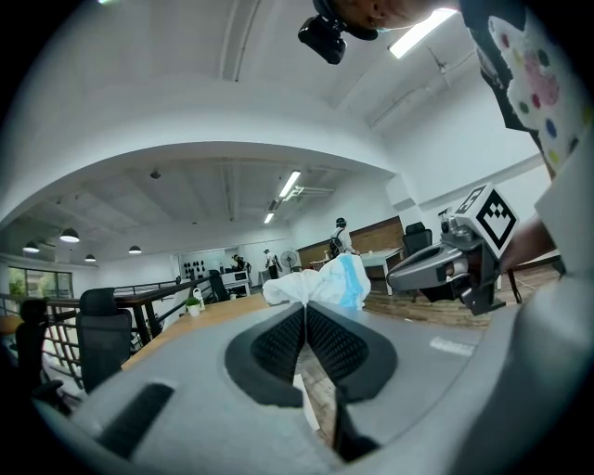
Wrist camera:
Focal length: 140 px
Along the camera's viewing axis, point (394, 210) is 266 centimeters out.
Along the camera's viewing axis, point (351, 235) is 391 centimeters out.
Along the camera's viewing axis, point (426, 235) is 192 centimeters out.
Along the camera's viewing axis, point (366, 177) is 315 centimeters out.
Along the camera's viewing axis, point (380, 194) is 289 centimeters out.
